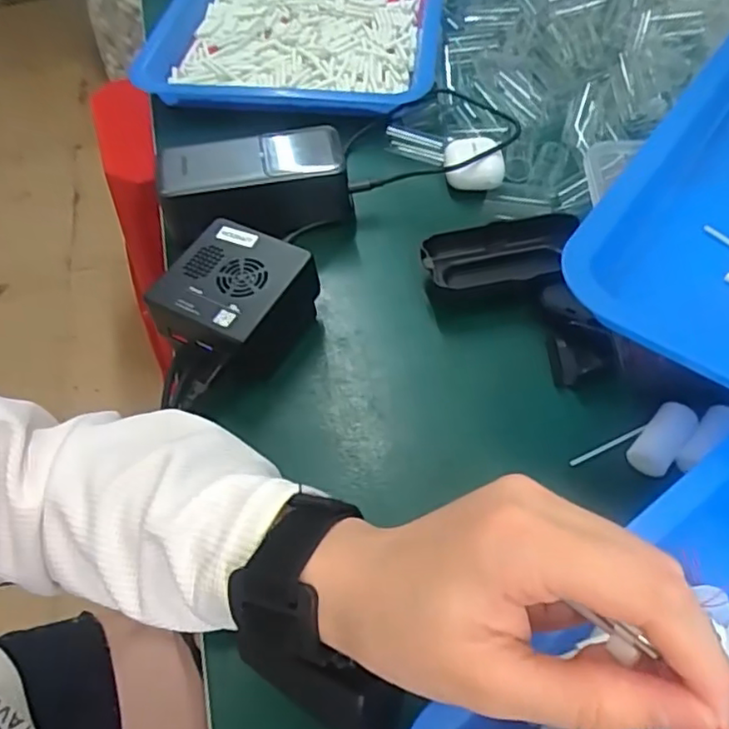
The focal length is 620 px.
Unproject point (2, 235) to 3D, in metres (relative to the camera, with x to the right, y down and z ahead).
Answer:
(-0.875, -0.313, 1.492)

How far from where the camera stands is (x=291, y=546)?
0.222 m

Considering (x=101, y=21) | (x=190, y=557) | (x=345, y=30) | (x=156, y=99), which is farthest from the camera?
(x=101, y=21)

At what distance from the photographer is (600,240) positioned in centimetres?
30.8

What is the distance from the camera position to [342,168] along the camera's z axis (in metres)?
0.420

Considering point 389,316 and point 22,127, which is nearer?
point 389,316

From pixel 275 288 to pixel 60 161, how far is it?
5.142 ft

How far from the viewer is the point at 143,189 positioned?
0.868 metres

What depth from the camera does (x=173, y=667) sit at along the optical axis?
483 mm

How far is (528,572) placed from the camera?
0.542ft

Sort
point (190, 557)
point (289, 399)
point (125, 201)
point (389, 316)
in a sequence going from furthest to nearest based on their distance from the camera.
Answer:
1. point (125, 201)
2. point (389, 316)
3. point (289, 399)
4. point (190, 557)

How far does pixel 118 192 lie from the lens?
898 millimetres

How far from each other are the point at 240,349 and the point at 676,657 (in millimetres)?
267

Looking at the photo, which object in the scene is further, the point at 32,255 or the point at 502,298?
the point at 32,255

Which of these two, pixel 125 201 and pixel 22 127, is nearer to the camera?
pixel 125 201

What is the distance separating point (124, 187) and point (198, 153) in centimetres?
52.4

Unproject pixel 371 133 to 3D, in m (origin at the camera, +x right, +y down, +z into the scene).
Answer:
(0.006, -0.191, 0.509)

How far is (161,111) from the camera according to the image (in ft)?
1.820

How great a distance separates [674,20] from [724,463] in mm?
451

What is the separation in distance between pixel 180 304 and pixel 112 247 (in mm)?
1146

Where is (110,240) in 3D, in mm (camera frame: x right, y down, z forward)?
(-575, -282, 1395)

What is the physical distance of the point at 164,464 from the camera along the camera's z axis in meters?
0.279

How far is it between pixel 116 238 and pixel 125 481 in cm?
125.0
